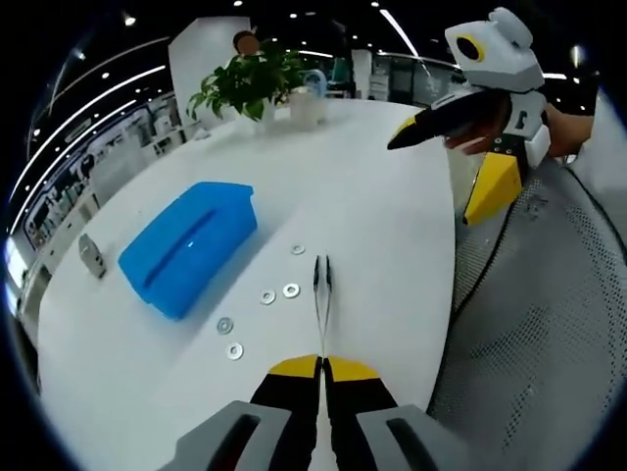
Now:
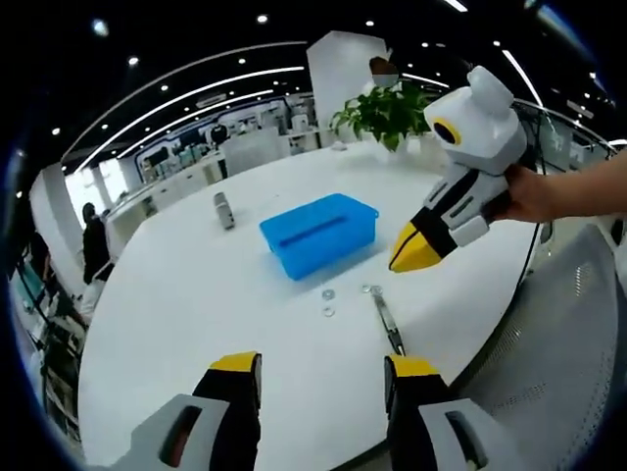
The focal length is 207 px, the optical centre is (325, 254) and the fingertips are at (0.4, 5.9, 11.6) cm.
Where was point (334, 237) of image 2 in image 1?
[209, 240]
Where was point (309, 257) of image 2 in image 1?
[185, 281]
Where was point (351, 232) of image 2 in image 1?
[227, 224]
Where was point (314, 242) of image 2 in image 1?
[187, 258]
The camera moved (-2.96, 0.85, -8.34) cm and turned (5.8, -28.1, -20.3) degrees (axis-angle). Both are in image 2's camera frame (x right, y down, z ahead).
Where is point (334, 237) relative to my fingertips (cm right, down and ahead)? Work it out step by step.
Same point in image 1: (209, 240)
Lens distortion: too large to triangulate
Estimated depth: about 29.1 cm
Right of the camera = (x - centre x) * depth / focal length = (334 - 325) * 29.1 / 207 = 1.3 cm
Down from the camera = (y - centre y) * depth / focal length = (237 - 254) * 29.1 / 207 = -2.4 cm
Offset = (right, down, depth) - fingertips = (1.3, -2.4, 29.1) - (0.4, 5.9, 11.6) = (0.9, -8.3, 17.5) cm
Is that point where the fingertips would close? no
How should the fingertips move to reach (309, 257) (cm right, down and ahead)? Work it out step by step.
Same point in image 1: (185, 281)
Lens distortion: too large to triangulate
Estimated depth: about 28.4 cm
Right of the camera = (x - centre x) * depth / focal length = (309 - 325) * 28.4 / 207 = -2.2 cm
Down from the camera = (y - centre y) * depth / focal length = (257 - 254) * 28.4 / 207 = 0.4 cm
Offset = (right, down, depth) - fingertips = (-2.2, 0.4, 28.4) - (0.4, 5.9, 11.6) = (-2.6, -5.5, 16.8) cm
Is that point where the fingertips would close? no
